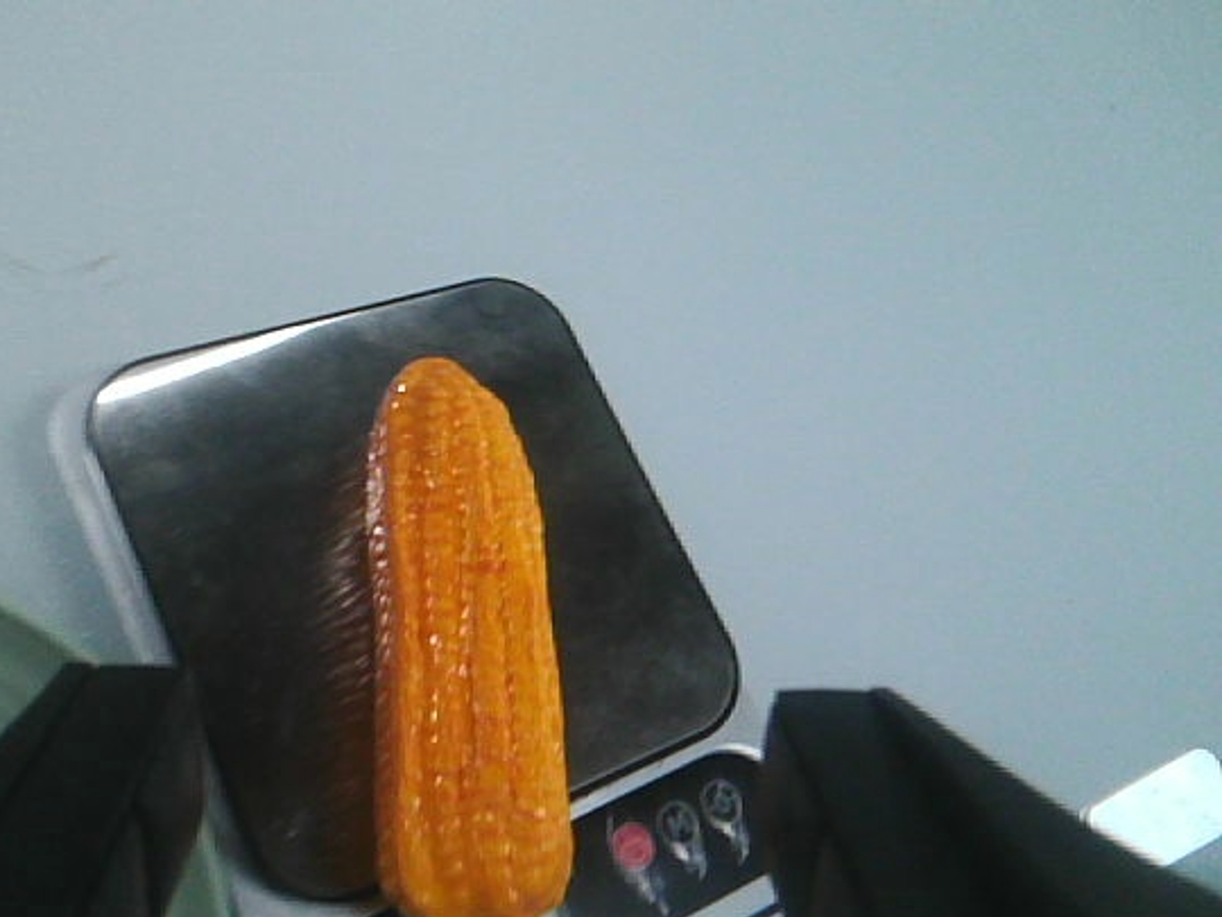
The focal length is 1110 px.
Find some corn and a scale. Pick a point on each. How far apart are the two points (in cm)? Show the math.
Corn: pixel (476, 836), depth ≈ 22.0 cm
Scale: pixel (229, 442), depth ≈ 27.4 cm
Gap across the image ≈ 10.2 cm
Depth gap = 27.4 - 22.0 = 5.4 cm
Distance = √(gap across the image² + depth gap²) = √(10.2² + 5.4²) = 11.5 cm
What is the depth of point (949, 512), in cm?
38.8
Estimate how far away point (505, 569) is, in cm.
24.4
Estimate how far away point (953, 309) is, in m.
0.429
